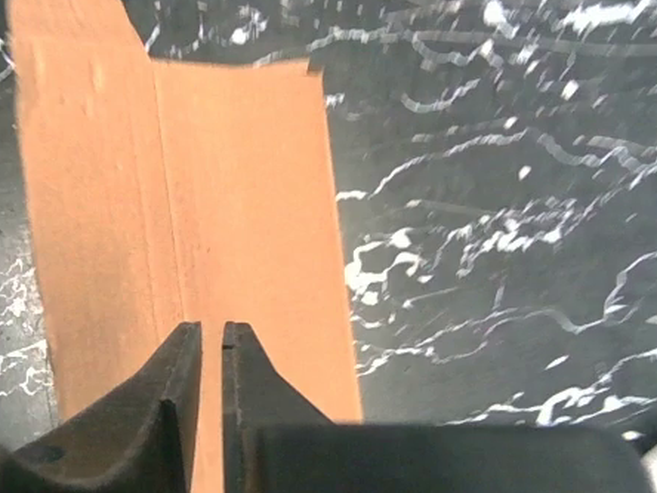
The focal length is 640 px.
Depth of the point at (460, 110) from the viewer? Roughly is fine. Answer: Approximately 14 in.
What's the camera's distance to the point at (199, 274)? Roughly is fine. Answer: 12 in or so.
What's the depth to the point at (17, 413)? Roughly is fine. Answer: Roughly 12 in.
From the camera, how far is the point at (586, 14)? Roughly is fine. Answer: 14 in from the camera.
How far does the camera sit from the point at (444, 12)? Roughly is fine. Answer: 13 in from the camera.
